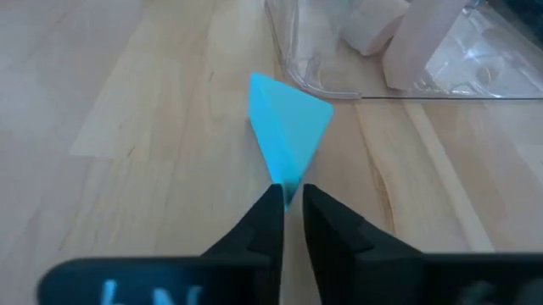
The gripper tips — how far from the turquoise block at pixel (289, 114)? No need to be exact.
3 centimeters.
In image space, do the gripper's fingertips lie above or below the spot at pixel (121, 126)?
Below.
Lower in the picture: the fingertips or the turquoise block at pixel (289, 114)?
The fingertips.
